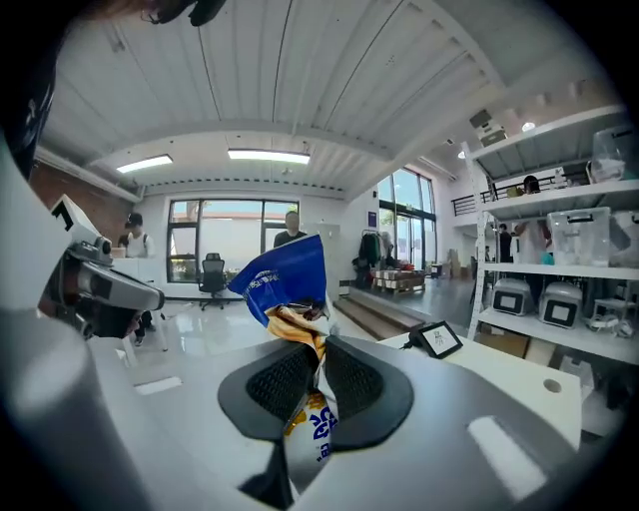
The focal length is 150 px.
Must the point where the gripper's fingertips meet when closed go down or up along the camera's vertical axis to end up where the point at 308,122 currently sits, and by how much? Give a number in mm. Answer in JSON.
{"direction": "up", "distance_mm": 1910}

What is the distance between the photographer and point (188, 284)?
9.721ft

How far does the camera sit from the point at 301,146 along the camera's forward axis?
215.9 cm

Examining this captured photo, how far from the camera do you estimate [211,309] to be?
101.48 inches

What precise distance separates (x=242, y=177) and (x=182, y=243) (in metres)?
2.273

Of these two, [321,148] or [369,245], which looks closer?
[321,148]

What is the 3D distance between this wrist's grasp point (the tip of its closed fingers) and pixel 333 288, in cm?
348.0

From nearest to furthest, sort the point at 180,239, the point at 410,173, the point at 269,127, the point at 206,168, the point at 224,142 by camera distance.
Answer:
the point at 269,127 → the point at 224,142 → the point at 206,168 → the point at 180,239 → the point at 410,173

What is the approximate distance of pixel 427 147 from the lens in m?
1.571

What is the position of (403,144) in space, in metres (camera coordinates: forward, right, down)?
(1.848, 1.326, -1.806)

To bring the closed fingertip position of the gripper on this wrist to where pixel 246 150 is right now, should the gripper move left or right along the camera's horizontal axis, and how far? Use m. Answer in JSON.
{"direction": "left", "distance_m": 0.999}

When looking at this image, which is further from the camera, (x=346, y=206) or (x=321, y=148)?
(x=346, y=206)

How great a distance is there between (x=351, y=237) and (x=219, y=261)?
3387 mm

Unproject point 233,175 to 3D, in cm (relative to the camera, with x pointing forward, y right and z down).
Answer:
(288.6, -194.5, -190.2)

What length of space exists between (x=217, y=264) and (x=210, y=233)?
37.75 inches

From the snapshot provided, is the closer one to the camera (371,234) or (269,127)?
(269,127)

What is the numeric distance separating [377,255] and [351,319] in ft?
6.211

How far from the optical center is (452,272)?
486.6cm

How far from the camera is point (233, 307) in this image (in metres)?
2.817

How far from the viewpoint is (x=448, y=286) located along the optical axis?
318.2cm

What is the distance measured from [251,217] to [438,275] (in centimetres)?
669.6

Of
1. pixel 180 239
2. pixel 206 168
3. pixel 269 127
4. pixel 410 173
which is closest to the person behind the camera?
pixel 269 127

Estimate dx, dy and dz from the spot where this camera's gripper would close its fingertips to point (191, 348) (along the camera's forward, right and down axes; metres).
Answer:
(1.173, -1.477, 0.987)

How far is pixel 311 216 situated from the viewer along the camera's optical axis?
3792 mm

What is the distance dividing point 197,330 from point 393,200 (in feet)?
20.472

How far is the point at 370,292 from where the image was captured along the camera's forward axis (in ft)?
10.449

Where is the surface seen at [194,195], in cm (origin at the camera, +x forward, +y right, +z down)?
(296.8, -312.1, -160.3)
